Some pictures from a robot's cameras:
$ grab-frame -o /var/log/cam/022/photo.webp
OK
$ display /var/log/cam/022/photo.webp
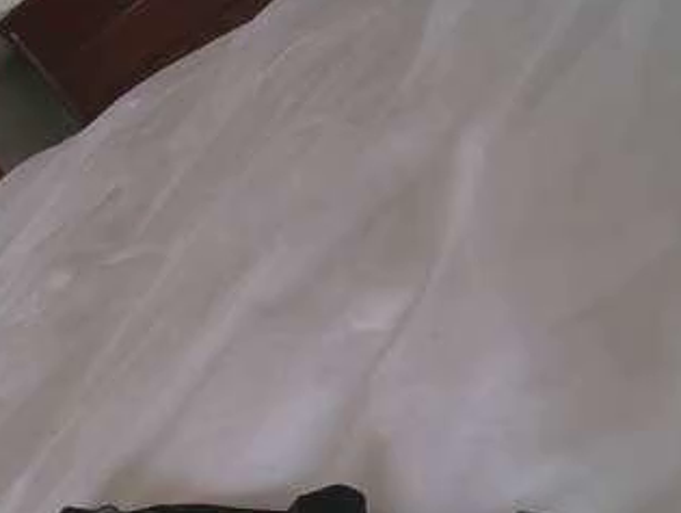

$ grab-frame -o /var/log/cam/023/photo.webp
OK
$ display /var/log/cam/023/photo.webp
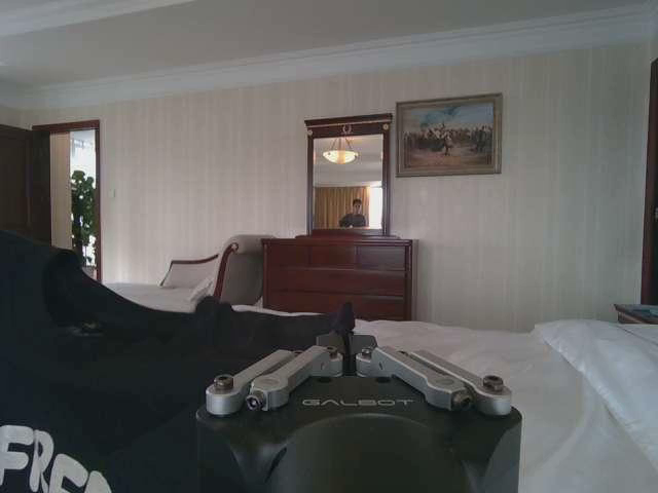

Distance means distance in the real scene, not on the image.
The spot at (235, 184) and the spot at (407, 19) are 1976 mm apart.
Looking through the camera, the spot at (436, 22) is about 2952 mm away.
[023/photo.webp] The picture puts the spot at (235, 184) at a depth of 3745 mm.
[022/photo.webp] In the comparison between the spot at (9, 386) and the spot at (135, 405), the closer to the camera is the spot at (135, 405).
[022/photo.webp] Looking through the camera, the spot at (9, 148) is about 2869 mm away.
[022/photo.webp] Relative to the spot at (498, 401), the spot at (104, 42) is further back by 2559 mm.
